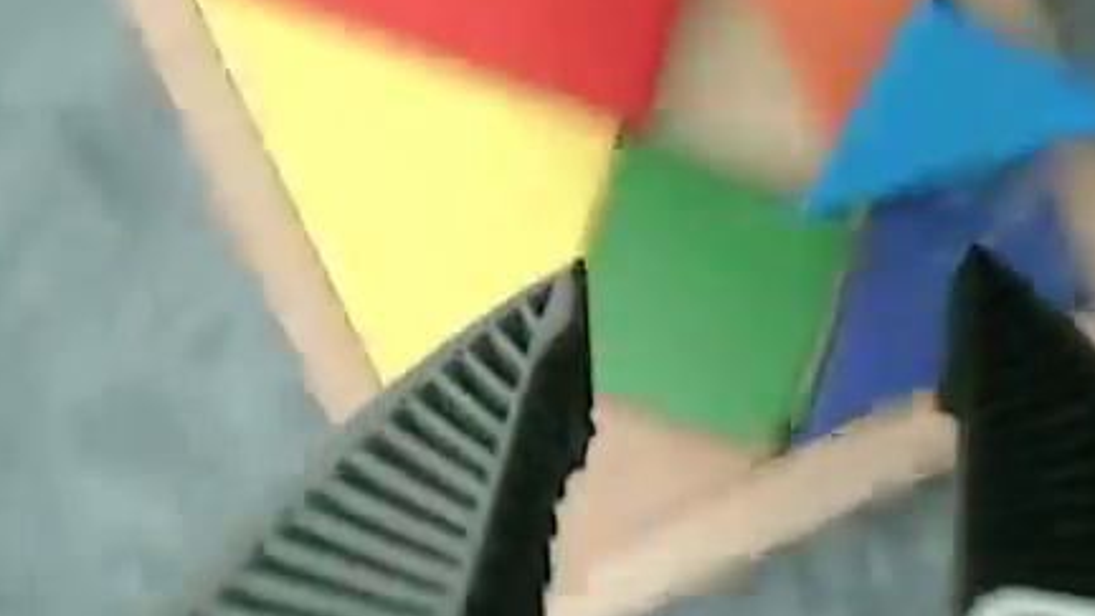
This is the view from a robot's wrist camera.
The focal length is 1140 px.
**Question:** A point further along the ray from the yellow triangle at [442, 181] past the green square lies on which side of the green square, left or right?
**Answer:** right

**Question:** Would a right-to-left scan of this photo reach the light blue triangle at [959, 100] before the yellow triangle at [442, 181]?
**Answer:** yes

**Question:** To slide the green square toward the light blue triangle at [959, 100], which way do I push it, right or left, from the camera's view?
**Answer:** right

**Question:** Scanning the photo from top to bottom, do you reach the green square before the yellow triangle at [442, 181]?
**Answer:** no

